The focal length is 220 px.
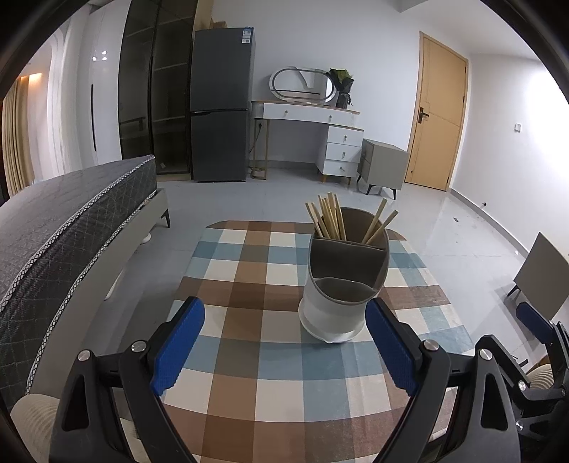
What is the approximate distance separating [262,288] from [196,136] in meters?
1.645

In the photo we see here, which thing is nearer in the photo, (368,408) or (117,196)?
(368,408)

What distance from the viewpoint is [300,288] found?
1.350 ft

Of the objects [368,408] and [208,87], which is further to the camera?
[208,87]

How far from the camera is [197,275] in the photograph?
16.42 inches

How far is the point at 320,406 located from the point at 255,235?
41.8 centimetres

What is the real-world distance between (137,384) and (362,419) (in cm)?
29.0

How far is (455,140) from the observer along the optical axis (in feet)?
6.820

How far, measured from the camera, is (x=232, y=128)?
155.7 centimetres

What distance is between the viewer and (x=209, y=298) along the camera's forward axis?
1.218 ft

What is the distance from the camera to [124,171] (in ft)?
2.403

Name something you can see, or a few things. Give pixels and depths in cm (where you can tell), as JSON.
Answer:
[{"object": "nightstand", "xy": [382, 165], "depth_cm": 166.9}, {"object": "door", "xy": [437, 113], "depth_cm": 189.4}, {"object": "chair", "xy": [541, 278]}, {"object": "fridge", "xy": [221, 106], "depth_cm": 143.3}, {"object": "bed", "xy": [71, 227]}, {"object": "dressing table", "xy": [320, 135]}]

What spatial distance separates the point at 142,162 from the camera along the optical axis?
84.1 centimetres

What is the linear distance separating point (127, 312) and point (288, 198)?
1305 mm

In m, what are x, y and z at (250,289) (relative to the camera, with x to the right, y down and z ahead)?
(-0.062, 0.086, 0.401)

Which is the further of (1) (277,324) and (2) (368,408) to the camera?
(1) (277,324)

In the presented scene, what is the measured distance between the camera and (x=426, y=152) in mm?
2205

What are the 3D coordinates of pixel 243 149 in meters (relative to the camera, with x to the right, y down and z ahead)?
(-0.334, -0.775, 1.682)
